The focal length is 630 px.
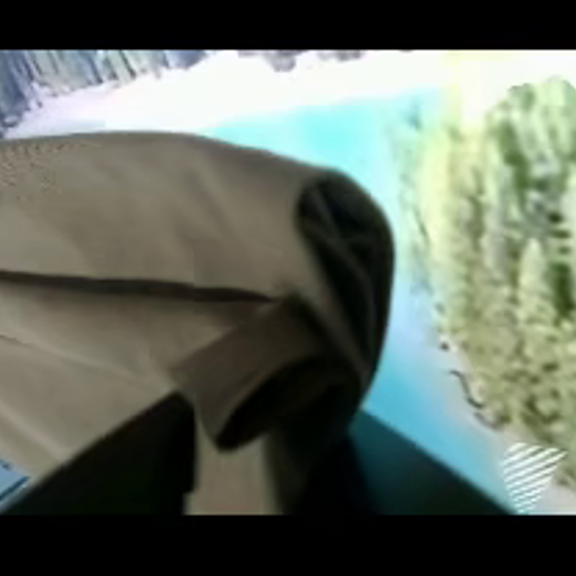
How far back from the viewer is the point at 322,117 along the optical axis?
0.140 m

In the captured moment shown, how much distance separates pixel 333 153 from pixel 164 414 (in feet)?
0.226

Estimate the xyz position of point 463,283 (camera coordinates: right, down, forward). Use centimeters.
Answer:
(3.8, -0.1, 14.0)

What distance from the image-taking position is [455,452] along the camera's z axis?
0.546ft

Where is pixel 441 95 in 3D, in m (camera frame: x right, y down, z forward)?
(0.029, -0.036, 0.124)

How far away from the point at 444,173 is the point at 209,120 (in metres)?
0.061

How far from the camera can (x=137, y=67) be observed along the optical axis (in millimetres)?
163

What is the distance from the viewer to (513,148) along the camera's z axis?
0.121 metres

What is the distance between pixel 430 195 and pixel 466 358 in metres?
0.040

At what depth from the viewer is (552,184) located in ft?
0.394

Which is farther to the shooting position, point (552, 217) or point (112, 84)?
point (112, 84)

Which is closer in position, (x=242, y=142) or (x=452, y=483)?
(x=452, y=483)

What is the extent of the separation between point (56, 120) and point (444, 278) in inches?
4.94

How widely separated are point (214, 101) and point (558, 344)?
0.095m

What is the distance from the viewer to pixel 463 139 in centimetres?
12.5

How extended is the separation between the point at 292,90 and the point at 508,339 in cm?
7.2

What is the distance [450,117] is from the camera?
0.125 m

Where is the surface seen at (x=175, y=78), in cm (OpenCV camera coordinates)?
(-2.8, -5.2, 15.8)

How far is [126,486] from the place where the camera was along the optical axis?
0.106m

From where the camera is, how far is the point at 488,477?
0.164m
